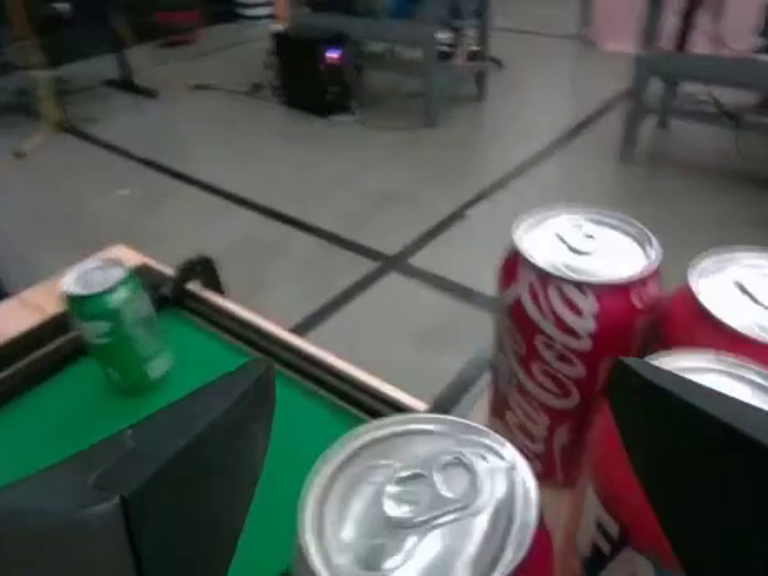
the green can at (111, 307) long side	13 centimetres.
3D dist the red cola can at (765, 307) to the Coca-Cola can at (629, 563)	10 centimetres.
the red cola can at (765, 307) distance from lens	18 centimetres.
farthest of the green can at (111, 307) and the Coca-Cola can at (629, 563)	The green can.
